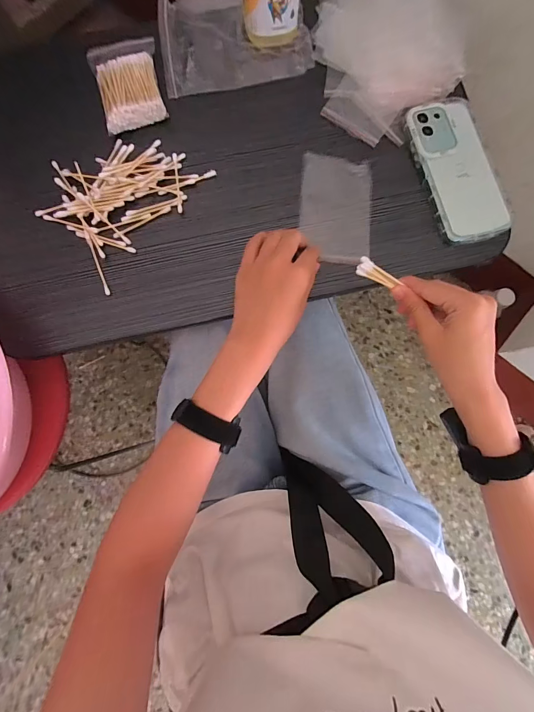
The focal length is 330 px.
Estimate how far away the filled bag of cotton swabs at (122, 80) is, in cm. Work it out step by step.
Edges: (117, 42), (142, 127)
Physical span across the view ≈ 10.3 cm
Apparent span = sqrt((142 - 117)^2 + (127 - 42)^2) = 89 px
Depth = focal length * physical span / apparent span = 330 * 10.3 / 89 = 38.2 cm
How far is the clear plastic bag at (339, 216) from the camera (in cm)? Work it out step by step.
Edges: (337, 157), (333, 263)
Physical span across the view ≈ 11.9 cm
Apparent span = sqrt((337 - 333)^2 + (263 - 157)^2) = 106 px
Depth = focal length * physical span / apparent span = 330 * 11.9 / 106 = 37.0 cm
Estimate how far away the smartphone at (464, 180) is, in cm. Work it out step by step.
Edges: (430, 103), (483, 240)
Physical span across the view ≈ 16.6 cm
Apparent span = sqrt((483 - 430)^2 + (240 - 103)^2) = 147 px
Depth = focal length * physical span / apparent span = 330 * 16.6 / 147 = 37.3 cm
